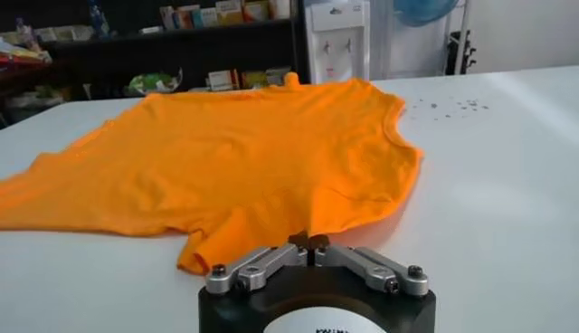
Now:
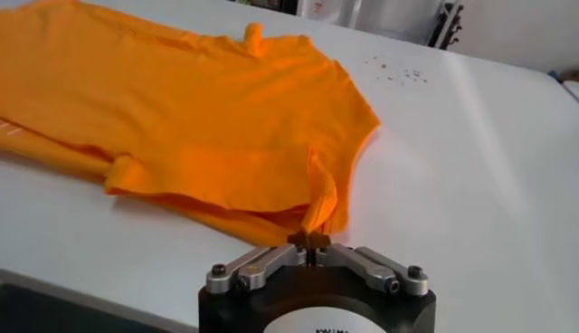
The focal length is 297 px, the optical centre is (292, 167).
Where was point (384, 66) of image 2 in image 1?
[432, 105]
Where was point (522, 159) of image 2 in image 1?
out of view
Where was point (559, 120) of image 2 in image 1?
out of view
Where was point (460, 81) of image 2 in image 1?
[523, 97]
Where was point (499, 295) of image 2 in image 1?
out of view
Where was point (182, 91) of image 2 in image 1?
[241, 184]
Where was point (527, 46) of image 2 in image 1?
[551, 46]
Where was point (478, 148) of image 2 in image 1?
out of view
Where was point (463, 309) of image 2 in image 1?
out of view
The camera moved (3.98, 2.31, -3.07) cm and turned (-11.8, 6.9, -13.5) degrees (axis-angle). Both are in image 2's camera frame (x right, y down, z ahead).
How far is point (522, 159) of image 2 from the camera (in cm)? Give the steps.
In image 1: out of view, so can't triangulate
Depth by eye ≈ 35.6 cm
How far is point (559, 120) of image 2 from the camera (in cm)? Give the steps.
In image 1: out of view, so can't triangulate
Depth by eye ≈ 44.6 cm
